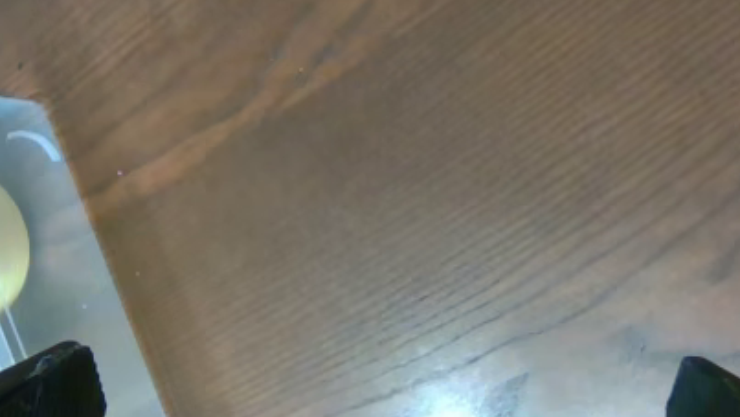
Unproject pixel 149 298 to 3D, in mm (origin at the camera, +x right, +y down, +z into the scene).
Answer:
(-131, 53, 359)

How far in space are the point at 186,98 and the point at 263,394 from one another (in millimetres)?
175

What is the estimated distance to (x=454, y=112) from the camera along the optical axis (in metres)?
0.298

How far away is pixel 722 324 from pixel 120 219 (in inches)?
12.90

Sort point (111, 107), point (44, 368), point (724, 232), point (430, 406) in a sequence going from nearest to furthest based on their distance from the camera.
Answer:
point (44, 368) → point (724, 232) → point (430, 406) → point (111, 107)

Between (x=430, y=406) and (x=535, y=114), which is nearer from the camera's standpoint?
(x=535, y=114)

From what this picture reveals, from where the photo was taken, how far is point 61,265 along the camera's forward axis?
1.146ft

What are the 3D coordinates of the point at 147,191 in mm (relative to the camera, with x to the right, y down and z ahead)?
(-130, -10, 349)

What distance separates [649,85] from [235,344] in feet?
0.850

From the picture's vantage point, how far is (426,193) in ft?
1.007

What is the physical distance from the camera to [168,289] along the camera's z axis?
1.164 feet

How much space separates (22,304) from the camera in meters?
0.311

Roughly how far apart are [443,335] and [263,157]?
5.35 inches

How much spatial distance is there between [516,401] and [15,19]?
0.364 metres

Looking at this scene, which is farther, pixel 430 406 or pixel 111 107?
pixel 111 107

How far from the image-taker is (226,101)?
12.93 inches

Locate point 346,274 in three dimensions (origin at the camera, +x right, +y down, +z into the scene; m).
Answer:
(-0.013, 0.035, 0.325)

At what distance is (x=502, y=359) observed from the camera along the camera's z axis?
309 millimetres

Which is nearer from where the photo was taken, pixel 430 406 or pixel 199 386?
pixel 430 406

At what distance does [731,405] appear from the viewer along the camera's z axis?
0.078 meters

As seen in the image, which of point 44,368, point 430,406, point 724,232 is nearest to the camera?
point 44,368

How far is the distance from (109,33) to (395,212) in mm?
196

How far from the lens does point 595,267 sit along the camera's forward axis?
0.291m
